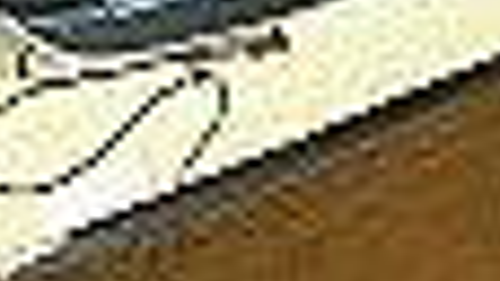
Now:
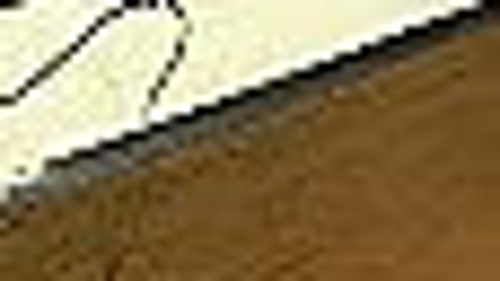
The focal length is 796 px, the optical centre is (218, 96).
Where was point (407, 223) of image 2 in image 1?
[423, 275]
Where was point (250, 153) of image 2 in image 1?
[271, 212]
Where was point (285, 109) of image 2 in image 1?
[304, 168]
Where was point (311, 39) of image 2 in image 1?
[330, 99]
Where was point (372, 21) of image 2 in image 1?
[387, 81]
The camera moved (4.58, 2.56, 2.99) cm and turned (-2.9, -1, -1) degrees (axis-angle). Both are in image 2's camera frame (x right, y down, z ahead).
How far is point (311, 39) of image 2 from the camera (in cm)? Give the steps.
Match in image 1: (330, 99)
Lens distortion: small
Without the rotation = (330, 99) rotated by (2.9, 1, 1) degrees = (345, 61)
Parallax in x = 345 - 311 = 34 px
Pixels from centre = 345 - 218 = 127 px
Depth = (focal length · move right - pixels from centre · move ahead) / parallax = (796 · 4.58 - 127 · 2.99) / 34 = (3645.68 - 379.73) / 34 = 3265.95 / 34 = 96.1 cm
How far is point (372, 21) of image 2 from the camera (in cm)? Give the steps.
Match in image 1: (387, 81)
Lens distortion: small
Without the rotation = (387, 81) rotated by (2.9, 1, 1) degrees = (403, 44)
Parallax in x = 403 - 372 = 31 px
Pixels from centre = 403 - 218 = 185 px
Depth = (focal length · move right - pixels from centre · move ahead) / parallax = (796 · 4.58 - 185 · 2.99) / 31 = (3645.68 - 553.15) / 31 = 3092.53 / 31 = 99.8 cm
